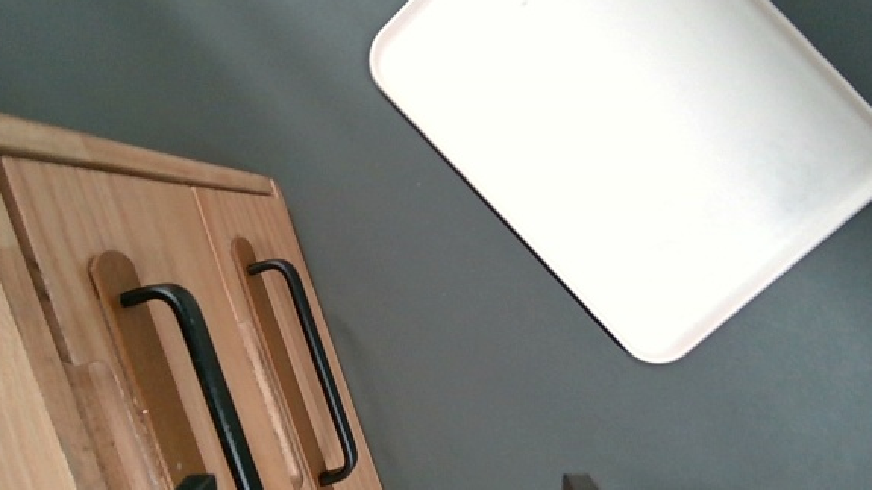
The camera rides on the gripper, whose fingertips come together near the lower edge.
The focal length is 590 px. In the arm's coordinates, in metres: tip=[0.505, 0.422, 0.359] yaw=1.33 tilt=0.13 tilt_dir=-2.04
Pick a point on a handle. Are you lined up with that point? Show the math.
Handle: pixel (331, 477)
Going straight down, the gripper lands at: (466, 300)
Gap right in the picture ≈ -0.091 m
Gap up in the picture ≈ -0.111 m
Picture right, in the arm's axes = (cos(yaw), sin(yaw)) = (cos(1.33), sin(1.33)) = (0.238, 0.971)
Picture up, in the arm's axes = (-sin(yaw), cos(yaw)) = (-0.971, 0.238)
Move = gap right · picture right + gap up · picture up = -0.091 · (0.238, 0.971) + (-0.111) · (-0.971, 0.238) = (0.086, -0.115) m
Goal = tip + move = (0.505, 0.422) + (0.086, -0.115) = (0.591, 0.307) m
Distance to move = √(0.086² + (-0.115)²) = 0.144 m
Lined up (within 0.02 m)? 0.144 ≥ 0.02, so no
